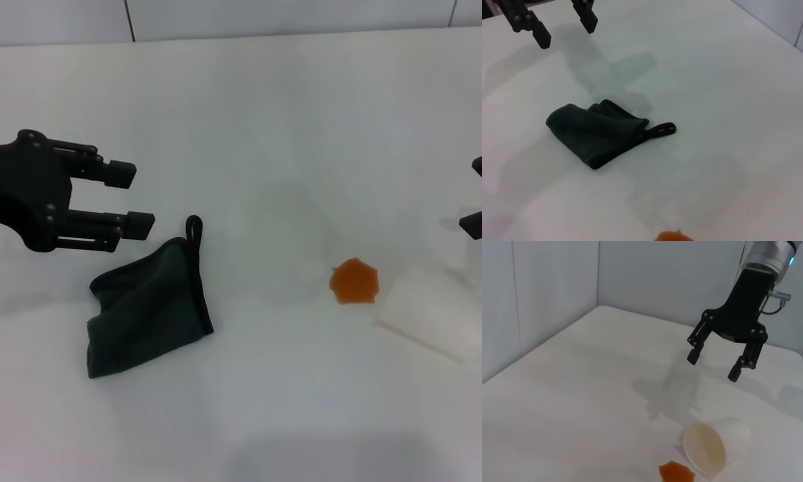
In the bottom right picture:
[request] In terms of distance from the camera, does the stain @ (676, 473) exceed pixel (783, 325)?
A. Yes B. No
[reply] B
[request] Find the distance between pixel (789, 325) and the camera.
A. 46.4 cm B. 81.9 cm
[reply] B
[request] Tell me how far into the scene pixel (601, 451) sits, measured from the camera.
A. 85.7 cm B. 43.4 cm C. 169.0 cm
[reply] B
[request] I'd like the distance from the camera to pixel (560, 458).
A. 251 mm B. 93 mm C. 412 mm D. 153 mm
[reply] C
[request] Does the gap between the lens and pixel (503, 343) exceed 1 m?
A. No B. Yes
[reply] A
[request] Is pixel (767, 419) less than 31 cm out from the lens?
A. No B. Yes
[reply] A
